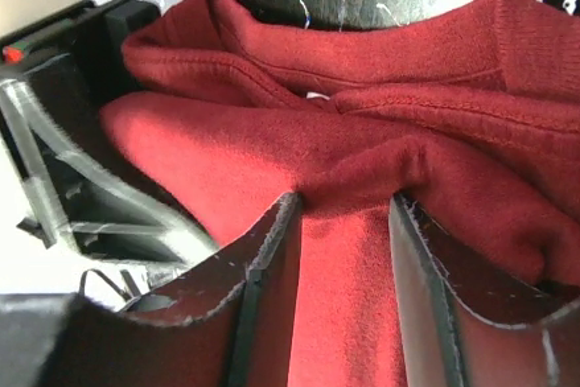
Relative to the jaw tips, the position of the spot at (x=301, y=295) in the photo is lower.
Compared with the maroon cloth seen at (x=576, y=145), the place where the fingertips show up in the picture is lower.
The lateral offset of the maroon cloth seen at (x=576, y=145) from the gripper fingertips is 47 mm right.
